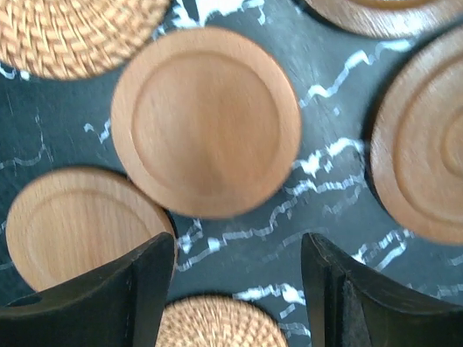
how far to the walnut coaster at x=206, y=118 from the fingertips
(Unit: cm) 5.8
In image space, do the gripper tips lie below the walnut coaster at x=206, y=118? yes
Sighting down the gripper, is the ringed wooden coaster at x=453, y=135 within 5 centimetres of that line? no
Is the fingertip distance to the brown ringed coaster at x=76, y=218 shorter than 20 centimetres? yes
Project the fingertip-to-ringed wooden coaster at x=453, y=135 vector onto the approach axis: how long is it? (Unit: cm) 4.6
